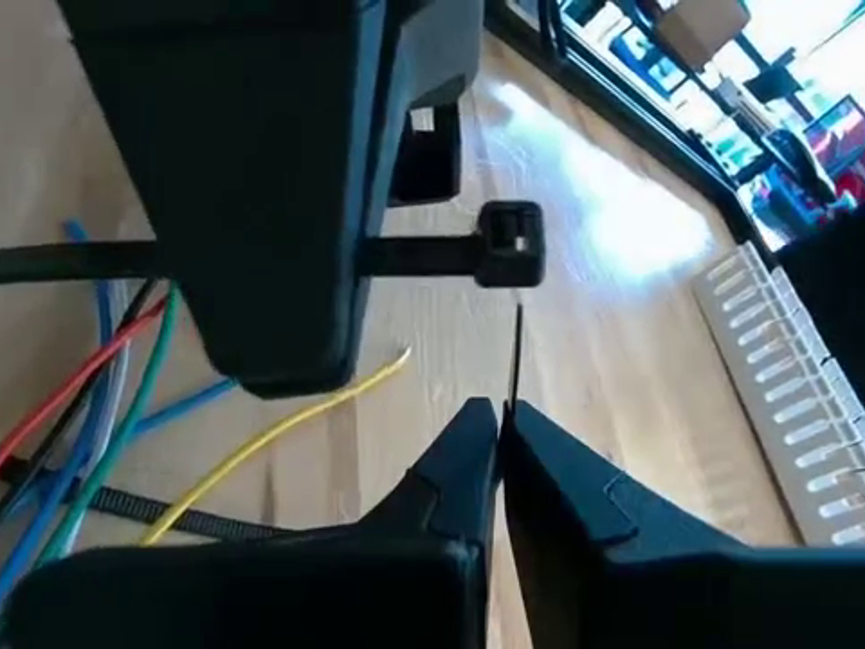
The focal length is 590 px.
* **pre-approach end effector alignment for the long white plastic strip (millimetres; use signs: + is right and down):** [+205, +140]
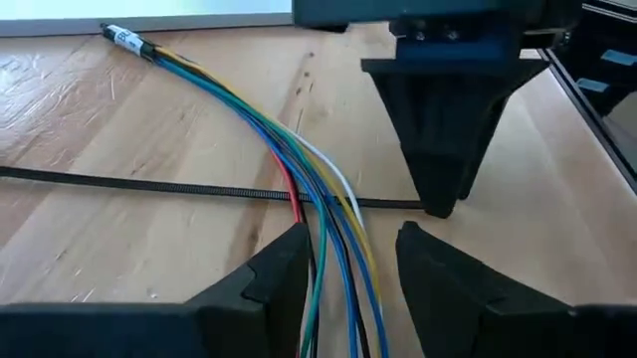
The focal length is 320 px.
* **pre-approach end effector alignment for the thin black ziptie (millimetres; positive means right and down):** [-139, -14]
